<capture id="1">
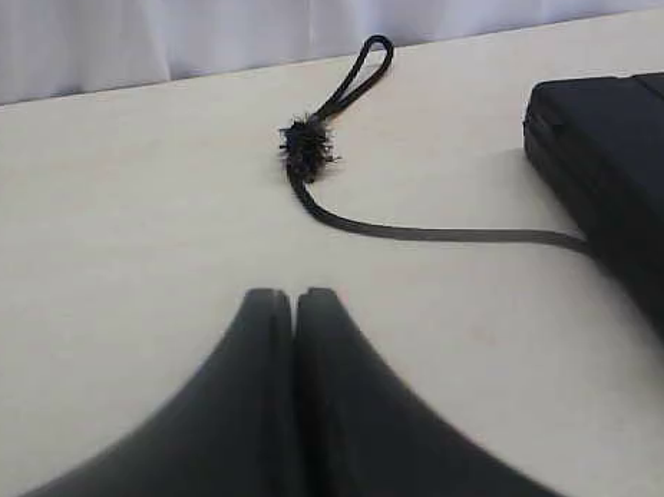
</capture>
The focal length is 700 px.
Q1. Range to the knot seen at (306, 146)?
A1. 20.2 inches

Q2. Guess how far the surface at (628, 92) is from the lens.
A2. 18.2 inches

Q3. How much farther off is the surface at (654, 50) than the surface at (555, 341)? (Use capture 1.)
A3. 11.3 inches

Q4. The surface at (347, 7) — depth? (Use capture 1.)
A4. 25.9 inches

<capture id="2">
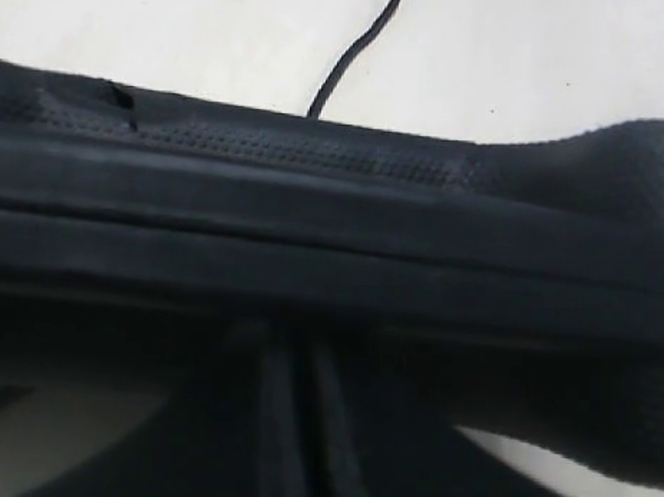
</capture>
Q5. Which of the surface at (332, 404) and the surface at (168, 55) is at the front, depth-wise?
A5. the surface at (332, 404)

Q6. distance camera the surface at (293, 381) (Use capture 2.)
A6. 3.5 inches

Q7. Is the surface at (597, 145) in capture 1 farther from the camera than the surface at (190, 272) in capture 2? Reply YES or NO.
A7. YES

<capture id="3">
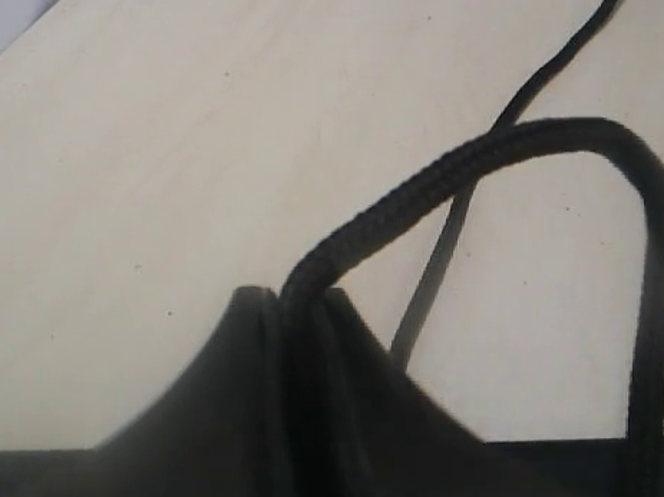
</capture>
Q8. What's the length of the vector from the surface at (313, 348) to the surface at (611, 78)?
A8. 12.0 inches

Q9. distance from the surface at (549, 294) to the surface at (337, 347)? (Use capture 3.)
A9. 7.8 inches

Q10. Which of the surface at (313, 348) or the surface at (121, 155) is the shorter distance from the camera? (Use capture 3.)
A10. the surface at (313, 348)

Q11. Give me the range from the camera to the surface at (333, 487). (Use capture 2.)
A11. 2.5 inches

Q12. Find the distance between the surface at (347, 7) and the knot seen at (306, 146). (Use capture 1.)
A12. 8.4 inches

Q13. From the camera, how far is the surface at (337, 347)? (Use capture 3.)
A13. 3.7 inches

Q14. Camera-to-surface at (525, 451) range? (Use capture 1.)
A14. 12.9 inches

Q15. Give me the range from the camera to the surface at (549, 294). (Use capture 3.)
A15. 10.8 inches

